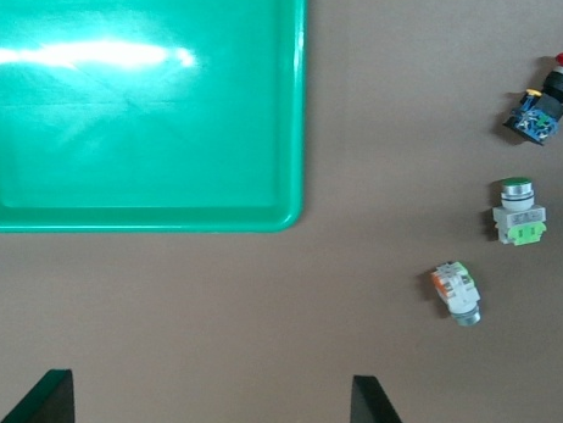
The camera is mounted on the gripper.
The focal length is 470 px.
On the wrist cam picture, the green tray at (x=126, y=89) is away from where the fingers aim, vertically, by 6.6 inches up.
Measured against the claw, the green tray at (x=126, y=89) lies left.
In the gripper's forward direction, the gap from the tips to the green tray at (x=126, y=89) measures 12.4 inches.
